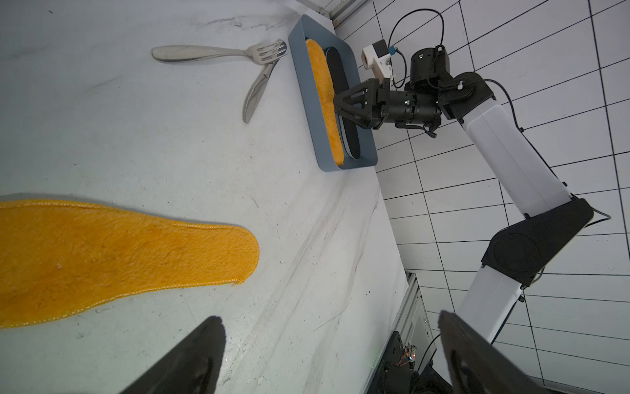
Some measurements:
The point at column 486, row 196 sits 519 millimetres from the camera.
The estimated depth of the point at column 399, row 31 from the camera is 526 millimetres.
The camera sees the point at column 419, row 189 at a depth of 596 millimetres.
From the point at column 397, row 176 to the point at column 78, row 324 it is 613 millimetres.
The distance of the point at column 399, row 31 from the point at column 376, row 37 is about 57 millimetres.
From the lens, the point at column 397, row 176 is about 618 millimetres away.
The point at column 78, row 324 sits 165 millimetres from the camera.
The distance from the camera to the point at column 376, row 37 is 556 millimetres.
